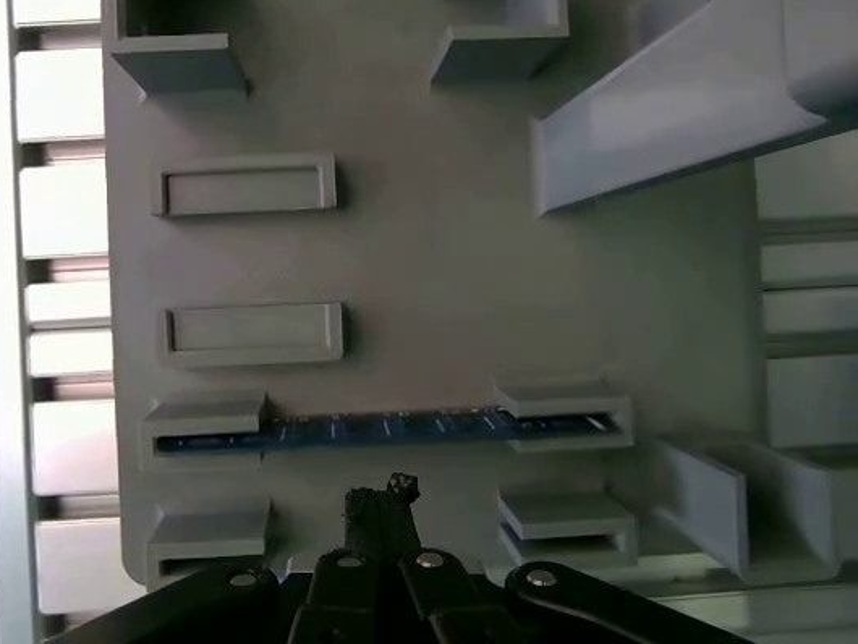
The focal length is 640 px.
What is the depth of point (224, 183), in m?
0.200
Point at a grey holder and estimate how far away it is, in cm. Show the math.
Pixel: (586, 531)
Endpoints: (500, 529), (636, 531)
Apparent size = √((636 − 500)² + (531 − 529)²) = 136 px
Real size ≈ 4.1 cm
Distance from the camera = focal length × real size ÷ apparent size = 640 × 4.1 ÷ 136 = 19.3 cm
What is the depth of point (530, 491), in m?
0.210
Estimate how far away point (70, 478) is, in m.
0.213
